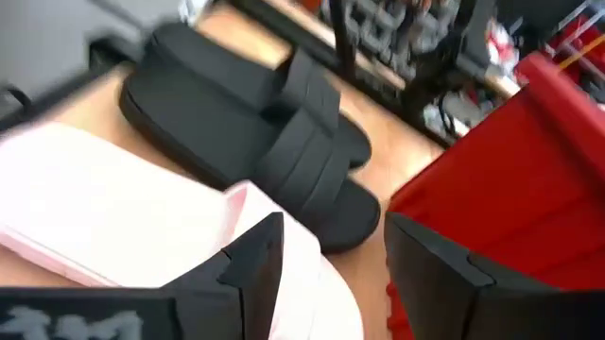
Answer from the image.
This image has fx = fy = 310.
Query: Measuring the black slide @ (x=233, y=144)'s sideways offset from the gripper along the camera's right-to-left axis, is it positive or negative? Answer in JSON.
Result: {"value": "positive"}
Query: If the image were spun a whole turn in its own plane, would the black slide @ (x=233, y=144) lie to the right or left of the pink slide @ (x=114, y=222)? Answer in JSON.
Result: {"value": "right"}
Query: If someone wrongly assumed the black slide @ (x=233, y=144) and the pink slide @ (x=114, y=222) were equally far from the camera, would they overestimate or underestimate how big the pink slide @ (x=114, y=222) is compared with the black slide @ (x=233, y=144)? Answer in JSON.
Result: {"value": "overestimate"}
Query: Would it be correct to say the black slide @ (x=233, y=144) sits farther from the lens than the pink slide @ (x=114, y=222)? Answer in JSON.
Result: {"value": "yes"}
